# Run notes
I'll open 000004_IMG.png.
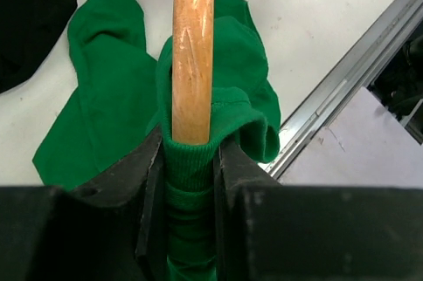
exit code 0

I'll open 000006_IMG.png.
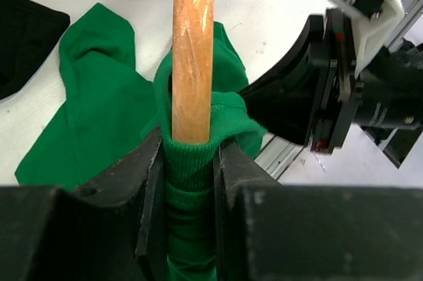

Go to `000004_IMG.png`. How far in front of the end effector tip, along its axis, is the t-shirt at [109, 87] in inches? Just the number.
7.2
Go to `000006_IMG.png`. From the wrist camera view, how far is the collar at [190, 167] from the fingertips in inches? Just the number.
1.9
